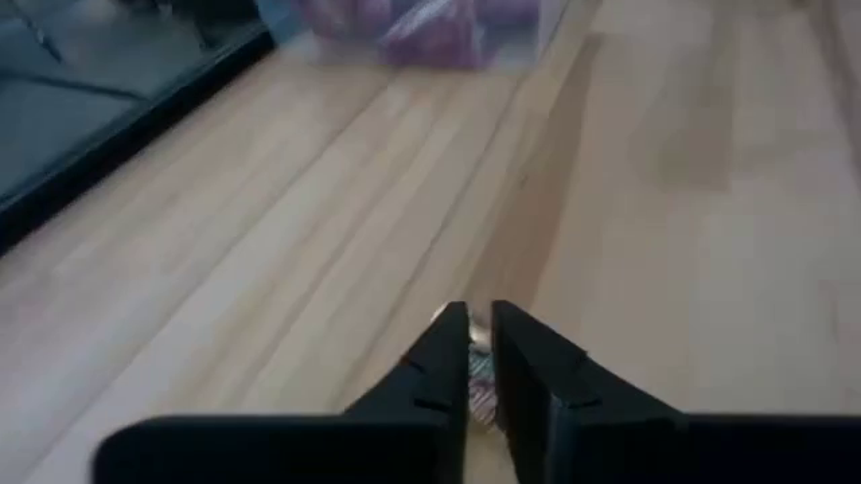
The depth of the small gold foil candy near x=480, y=383 is 6in.
For the fingers to point right at the small gold foil candy near x=480, y=383, the wrist-cam view says move down.
